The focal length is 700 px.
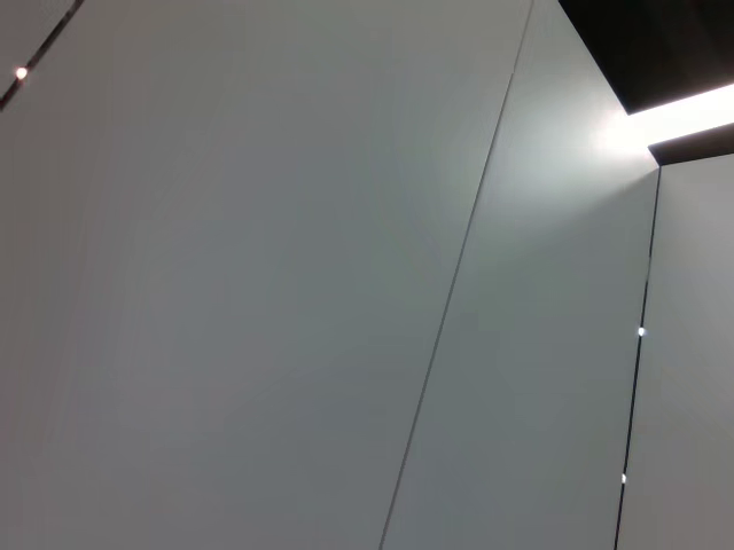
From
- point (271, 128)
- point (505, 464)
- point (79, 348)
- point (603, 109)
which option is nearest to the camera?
point (79, 348)

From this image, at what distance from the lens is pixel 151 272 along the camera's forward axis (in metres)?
0.424

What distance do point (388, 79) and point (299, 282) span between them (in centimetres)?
22.1

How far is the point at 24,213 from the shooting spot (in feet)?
1.242

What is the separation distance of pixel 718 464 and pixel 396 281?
0.519m

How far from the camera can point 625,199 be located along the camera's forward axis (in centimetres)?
104.2

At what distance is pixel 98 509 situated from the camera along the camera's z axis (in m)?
0.383

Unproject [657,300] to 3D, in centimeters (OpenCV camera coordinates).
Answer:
(43.9, 3.4, 103.8)

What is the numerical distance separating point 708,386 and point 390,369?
21.37 inches

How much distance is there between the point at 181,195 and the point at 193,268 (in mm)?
47

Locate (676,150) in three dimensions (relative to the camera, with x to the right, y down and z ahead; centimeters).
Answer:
(123.5, -49.9, 275.4)

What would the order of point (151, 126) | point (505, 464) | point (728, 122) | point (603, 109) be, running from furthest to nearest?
point (728, 122), point (603, 109), point (505, 464), point (151, 126)

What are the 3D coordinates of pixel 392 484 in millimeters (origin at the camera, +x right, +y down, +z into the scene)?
(27, 165, 561)

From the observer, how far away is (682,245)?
106.7 centimetres

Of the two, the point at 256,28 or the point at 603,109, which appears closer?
the point at 256,28

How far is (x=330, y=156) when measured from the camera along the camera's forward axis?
552 mm

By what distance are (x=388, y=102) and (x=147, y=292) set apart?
29.6 cm

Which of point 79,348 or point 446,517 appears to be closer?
point 79,348

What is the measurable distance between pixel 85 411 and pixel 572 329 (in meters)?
0.619

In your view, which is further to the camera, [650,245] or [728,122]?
[728,122]

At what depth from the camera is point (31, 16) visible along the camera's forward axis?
0.411m

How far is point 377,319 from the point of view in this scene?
570 mm

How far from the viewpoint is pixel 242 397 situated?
1.514 feet
